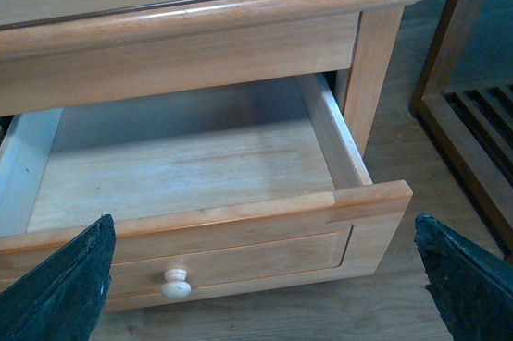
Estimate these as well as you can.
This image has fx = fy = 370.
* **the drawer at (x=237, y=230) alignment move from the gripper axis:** Left by 0.2 centimeters / down by 12.2 centimeters.
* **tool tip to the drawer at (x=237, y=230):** 17.6 centimeters.
